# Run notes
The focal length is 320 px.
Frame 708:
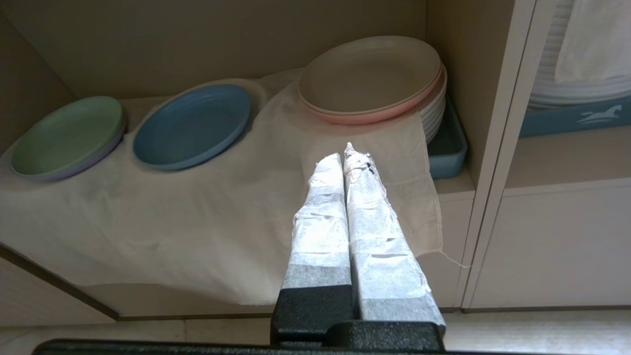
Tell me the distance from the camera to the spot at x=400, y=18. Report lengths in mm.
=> 579 mm
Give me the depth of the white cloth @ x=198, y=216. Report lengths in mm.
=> 459 mm
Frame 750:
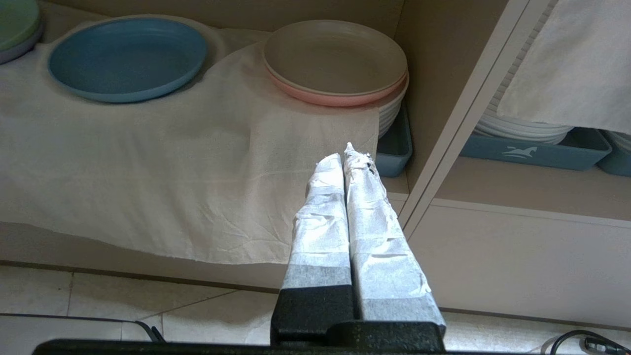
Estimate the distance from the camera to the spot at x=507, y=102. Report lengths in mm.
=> 403 mm
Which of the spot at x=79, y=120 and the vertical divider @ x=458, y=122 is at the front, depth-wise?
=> The vertical divider @ x=458, y=122
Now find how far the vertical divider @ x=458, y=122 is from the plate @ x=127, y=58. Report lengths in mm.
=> 455 mm
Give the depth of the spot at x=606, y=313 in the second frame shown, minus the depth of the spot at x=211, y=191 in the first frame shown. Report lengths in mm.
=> 244 mm
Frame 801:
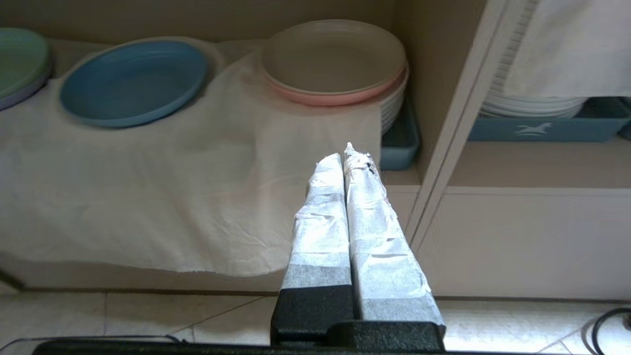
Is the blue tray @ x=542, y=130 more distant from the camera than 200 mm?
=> Yes
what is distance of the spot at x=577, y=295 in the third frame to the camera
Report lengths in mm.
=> 683 mm
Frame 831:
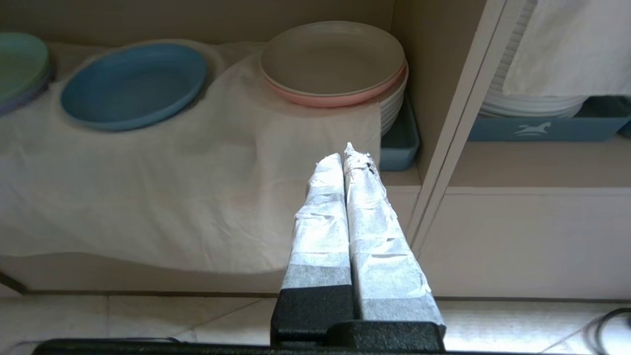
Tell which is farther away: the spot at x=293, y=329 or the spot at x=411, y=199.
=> The spot at x=411, y=199
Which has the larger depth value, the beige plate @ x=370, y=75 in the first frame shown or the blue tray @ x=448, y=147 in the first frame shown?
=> The beige plate
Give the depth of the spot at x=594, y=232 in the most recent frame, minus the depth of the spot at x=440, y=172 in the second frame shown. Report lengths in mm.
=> 98 mm
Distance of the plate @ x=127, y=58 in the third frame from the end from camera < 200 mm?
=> No
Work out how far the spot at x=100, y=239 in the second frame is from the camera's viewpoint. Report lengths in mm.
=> 497 mm
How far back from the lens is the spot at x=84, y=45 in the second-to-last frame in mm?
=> 555 mm
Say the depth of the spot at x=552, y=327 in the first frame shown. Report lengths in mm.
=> 651 mm
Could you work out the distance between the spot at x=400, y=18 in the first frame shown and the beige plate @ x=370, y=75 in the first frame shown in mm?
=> 187 mm
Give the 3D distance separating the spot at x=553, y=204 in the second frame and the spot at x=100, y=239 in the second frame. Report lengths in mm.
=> 675 mm
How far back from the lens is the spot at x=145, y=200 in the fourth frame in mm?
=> 428 mm
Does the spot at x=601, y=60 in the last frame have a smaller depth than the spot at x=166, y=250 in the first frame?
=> Yes
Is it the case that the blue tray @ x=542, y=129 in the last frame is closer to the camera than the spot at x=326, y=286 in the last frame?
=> No
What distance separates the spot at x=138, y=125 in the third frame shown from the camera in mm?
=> 403 mm
